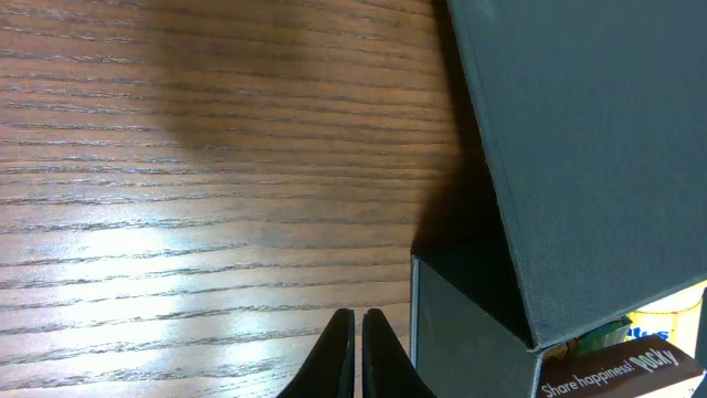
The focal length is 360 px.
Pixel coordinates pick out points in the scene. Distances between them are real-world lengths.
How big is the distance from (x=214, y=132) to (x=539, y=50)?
0.432ft

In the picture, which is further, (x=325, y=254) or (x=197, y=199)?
(x=325, y=254)

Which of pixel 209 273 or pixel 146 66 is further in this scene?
pixel 209 273

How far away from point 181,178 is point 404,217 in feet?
0.340

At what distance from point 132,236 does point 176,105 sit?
5.3 centimetres

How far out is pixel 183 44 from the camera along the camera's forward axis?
0.405 ft

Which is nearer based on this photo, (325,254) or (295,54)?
(295,54)

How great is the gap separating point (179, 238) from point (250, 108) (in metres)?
0.059

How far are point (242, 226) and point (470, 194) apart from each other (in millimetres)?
119

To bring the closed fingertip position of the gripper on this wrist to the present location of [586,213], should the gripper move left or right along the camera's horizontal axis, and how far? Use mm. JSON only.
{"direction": "right", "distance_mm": 83}

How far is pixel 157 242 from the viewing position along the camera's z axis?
14.1 centimetres

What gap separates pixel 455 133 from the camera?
0.585 feet

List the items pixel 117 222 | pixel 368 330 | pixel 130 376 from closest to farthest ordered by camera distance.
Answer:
pixel 368 330 → pixel 117 222 → pixel 130 376

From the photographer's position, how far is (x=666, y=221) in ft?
0.440

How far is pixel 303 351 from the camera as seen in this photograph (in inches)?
7.25

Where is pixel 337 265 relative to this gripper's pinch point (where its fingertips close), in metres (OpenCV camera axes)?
(-0.008, -0.001, 0.081)

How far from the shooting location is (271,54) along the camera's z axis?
13.5 cm

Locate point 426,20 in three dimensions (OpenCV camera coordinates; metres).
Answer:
(0.031, -0.078, 0.155)

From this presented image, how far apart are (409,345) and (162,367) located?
0.130 metres

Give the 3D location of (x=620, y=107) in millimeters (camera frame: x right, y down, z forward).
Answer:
(106, -37, 143)

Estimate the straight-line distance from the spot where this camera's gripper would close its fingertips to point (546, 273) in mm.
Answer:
69

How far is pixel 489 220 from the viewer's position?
0.206 m

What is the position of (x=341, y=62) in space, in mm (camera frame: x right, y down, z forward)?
(-6, -56, 146)

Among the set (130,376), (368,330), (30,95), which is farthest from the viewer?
(130,376)

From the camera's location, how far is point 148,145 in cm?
12.9

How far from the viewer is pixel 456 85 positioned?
17.0 centimetres

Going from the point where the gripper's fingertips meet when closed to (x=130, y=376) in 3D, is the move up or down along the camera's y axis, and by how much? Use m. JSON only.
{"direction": "down", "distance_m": 0.043}
